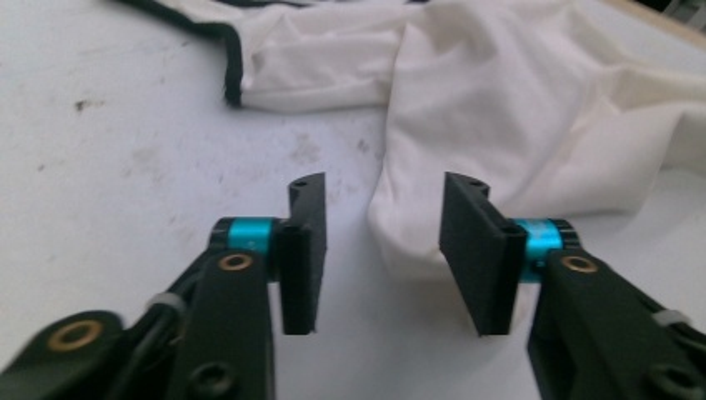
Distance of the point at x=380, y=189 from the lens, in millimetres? 170 millimetres
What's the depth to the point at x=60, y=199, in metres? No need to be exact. 0.15 metres
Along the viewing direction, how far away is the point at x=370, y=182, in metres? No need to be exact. 0.18 metres
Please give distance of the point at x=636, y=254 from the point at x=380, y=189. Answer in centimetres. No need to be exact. 13 centimetres
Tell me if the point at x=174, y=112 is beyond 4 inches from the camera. yes
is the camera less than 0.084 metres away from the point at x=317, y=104 no
